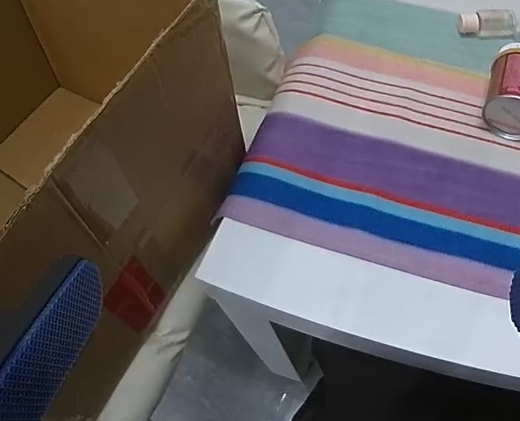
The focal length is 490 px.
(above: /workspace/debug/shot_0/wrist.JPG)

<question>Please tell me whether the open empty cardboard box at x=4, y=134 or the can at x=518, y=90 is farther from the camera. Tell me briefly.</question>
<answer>Probably the open empty cardboard box.</answer>
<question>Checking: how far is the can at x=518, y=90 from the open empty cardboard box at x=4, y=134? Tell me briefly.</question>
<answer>approx 52.3 centimetres</answer>
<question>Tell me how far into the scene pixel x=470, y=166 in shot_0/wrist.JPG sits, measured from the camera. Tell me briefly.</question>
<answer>I'd estimate 38.3 centimetres.</answer>
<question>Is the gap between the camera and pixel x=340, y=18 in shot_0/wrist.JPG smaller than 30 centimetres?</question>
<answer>no</answer>
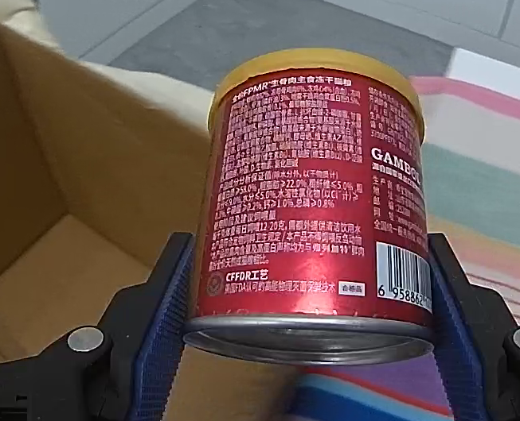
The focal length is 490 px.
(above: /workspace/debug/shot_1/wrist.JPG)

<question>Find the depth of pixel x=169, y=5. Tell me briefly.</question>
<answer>135.4 centimetres or so.</answer>
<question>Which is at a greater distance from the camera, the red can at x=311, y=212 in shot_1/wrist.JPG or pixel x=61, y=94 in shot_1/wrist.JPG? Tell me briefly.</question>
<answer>Pixel x=61, y=94 in shot_1/wrist.JPG, it's more distant.</answer>
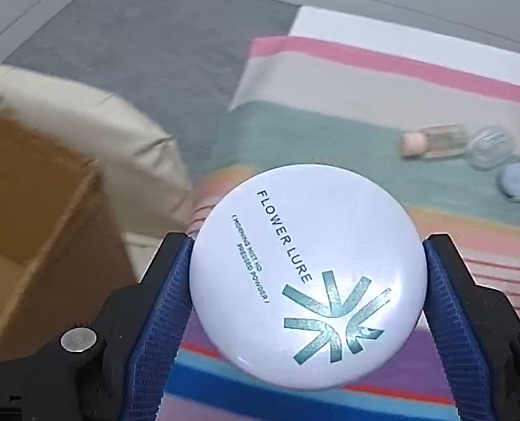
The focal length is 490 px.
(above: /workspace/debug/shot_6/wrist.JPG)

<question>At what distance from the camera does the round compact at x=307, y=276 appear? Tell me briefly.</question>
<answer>Its depth is about 10.9 centimetres.</answer>
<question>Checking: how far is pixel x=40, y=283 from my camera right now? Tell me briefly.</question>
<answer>The camera is 17.7 centimetres from pixel x=40, y=283.</answer>
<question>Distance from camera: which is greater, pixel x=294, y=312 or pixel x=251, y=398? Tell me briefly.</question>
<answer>That's pixel x=251, y=398.</answer>
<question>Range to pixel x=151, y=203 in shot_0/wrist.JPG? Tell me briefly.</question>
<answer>I'd estimate 32.4 centimetres.</answer>
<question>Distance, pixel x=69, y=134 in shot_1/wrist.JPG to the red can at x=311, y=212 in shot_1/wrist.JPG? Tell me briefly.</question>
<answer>Around 28.7 centimetres, point to point.</answer>
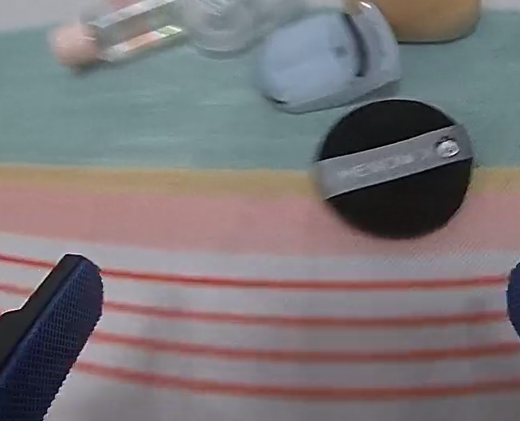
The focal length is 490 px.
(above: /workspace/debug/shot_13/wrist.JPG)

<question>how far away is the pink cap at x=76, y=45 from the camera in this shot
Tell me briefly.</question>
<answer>I'd say 20.1 centimetres.</answer>
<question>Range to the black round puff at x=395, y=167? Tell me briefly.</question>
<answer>The camera is 16.1 centimetres from the black round puff at x=395, y=167.</answer>
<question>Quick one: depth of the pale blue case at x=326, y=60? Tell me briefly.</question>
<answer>18.1 centimetres, roughly.</answer>
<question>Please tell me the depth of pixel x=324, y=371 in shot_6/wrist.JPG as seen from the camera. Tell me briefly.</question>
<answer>Roughly 10.2 centimetres from the viewpoint.</answer>
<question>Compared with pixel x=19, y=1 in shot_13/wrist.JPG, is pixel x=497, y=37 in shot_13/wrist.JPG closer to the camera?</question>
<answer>yes</answer>
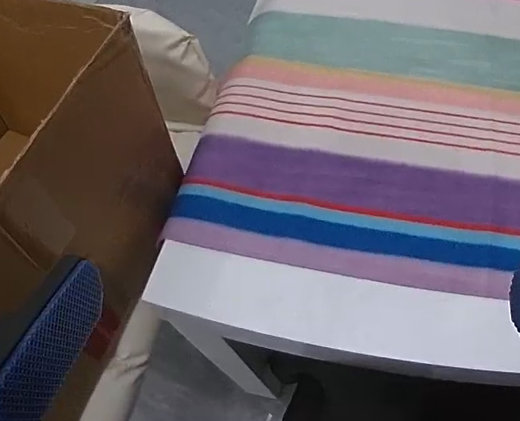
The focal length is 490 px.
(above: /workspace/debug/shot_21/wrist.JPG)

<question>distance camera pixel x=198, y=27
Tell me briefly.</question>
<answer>Depth: 127.1 centimetres.</answer>
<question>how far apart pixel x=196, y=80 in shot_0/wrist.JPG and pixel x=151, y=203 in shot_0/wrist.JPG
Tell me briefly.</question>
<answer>Just about 8.7 centimetres.</answer>
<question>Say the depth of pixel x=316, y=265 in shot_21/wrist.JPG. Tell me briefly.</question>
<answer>The depth is 37.4 centimetres.</answer>
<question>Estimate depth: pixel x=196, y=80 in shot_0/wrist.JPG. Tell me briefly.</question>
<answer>Pixel x=196, y=80 in shot_0/wrist.JPG sits about 31.0 centimetres away.</answer>
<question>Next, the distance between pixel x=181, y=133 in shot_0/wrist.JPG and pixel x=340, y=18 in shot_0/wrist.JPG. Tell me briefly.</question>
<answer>26.4 centimetres</answer>
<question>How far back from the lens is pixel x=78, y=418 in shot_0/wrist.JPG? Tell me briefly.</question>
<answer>That's 34.4 centimetres.</answer>
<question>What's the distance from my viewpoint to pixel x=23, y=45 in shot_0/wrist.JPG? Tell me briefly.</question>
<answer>I'd say 46.4 centimetres.</answer>
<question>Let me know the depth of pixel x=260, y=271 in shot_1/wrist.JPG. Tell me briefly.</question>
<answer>9.0 centimetres from the camera.</answer>
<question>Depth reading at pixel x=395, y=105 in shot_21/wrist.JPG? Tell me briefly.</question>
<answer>I'd estimate 44.3 centimetres.</answer>
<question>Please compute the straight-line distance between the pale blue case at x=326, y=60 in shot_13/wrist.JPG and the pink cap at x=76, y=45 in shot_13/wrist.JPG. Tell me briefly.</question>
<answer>About 11.3 centimetres, straight-line.</answer>
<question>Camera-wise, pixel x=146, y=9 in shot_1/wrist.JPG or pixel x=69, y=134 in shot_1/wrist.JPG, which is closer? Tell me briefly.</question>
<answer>Closer: pixel x=69, y=134 in shot_1/wrist.JPG</answer>
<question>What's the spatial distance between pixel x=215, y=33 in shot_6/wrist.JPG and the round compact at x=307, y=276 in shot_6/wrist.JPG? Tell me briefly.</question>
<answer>It comes to 125.8 centimetres.</answer>
